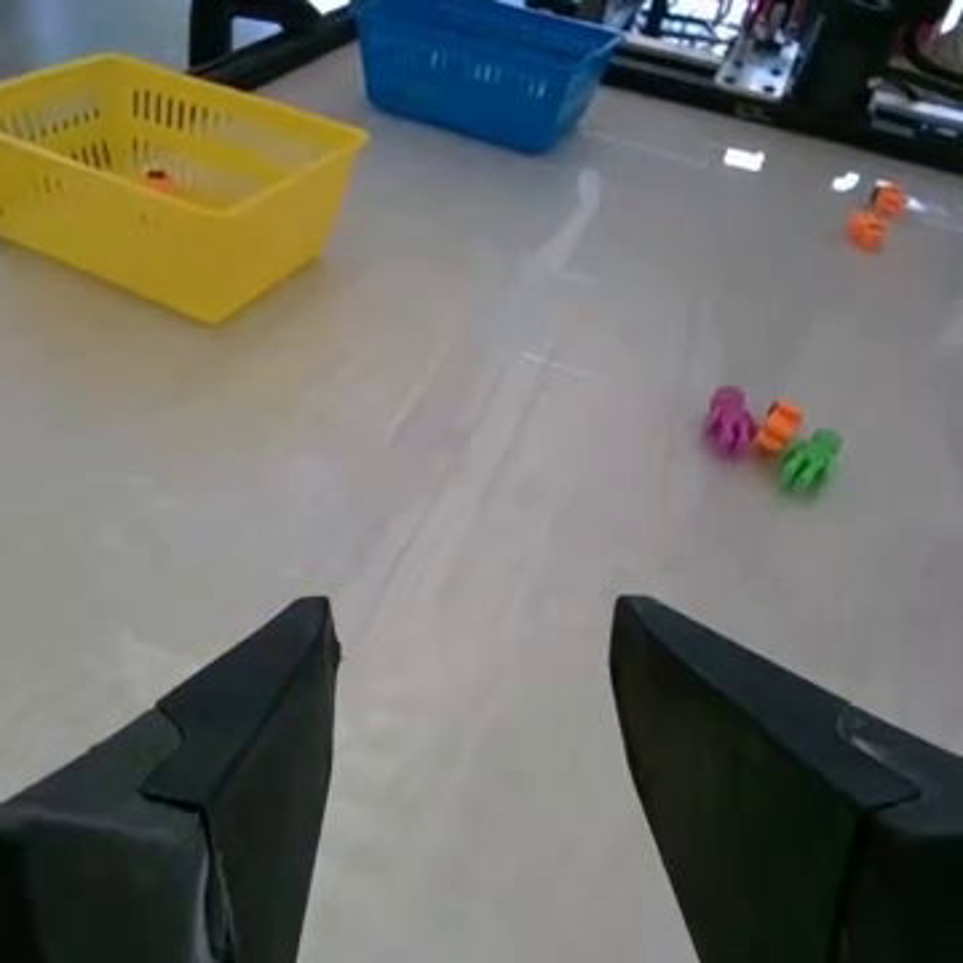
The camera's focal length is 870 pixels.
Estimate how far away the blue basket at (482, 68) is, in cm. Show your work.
Physical size: about 15.1 cm
Edges: (362, 43), (591, 95)
Size in the image = sqrt((591 - 362)^2 + (95 - 43)^2) = 235 px
Distance from the camera = focal length * physical size / size in the image = 870 * 15.1 / 235 = 55.9 cm
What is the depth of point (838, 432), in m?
0.374
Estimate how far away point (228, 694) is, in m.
0.079
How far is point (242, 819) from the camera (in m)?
0.067
